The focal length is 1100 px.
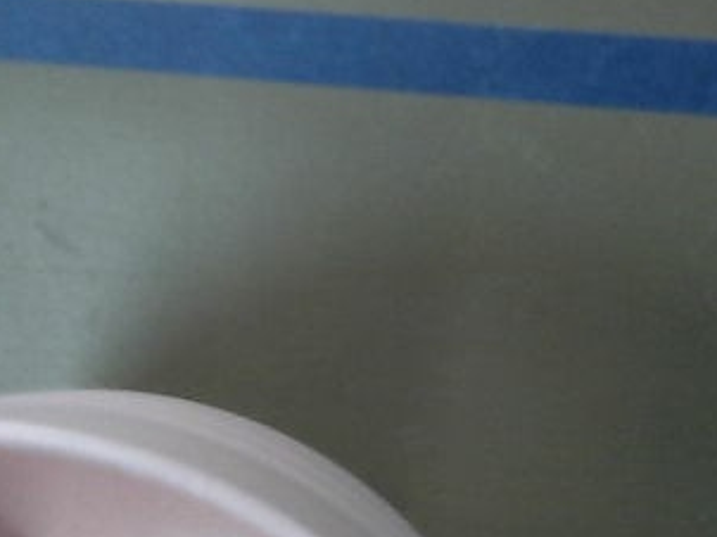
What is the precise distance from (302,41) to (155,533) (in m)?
0.080

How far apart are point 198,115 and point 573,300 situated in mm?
63

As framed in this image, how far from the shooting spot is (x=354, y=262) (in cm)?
17.1

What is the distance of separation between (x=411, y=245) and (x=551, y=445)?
38 millimetres

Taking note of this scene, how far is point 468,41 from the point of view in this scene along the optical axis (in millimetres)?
160

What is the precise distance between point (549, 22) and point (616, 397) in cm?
5.6

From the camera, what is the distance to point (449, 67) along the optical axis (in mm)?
161

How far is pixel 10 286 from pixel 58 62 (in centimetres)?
3.7

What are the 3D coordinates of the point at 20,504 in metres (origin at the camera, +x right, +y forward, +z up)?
(-0.052, 0.172, -0.037)

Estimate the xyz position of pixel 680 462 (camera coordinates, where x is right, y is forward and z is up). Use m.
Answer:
(0.050, 0.167, -0.030)

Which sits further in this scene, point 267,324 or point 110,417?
point 267,324

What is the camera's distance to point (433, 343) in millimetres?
171

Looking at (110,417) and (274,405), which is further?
(274,405)

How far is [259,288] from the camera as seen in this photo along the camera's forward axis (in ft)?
0.576

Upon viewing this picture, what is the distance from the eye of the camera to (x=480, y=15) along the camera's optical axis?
6.24 inches

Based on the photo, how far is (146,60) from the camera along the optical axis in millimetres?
171

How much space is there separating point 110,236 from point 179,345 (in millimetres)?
20

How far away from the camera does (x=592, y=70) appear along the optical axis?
15.7 cm

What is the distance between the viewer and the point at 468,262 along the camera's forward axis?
167 mm

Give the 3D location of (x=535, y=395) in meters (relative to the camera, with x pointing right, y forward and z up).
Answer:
(0.028, 0.170, -0.020)
